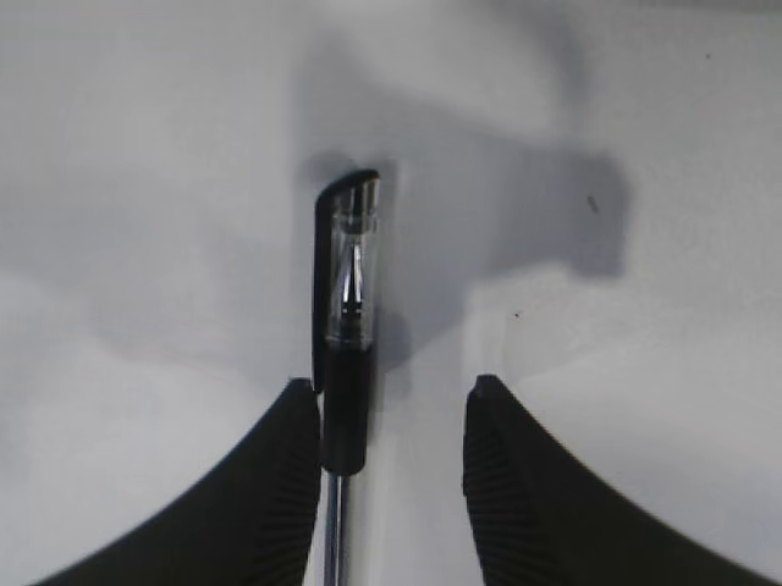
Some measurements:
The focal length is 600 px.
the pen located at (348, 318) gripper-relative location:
0.3 in to the left, 0.5 in up, 0.4 in forward
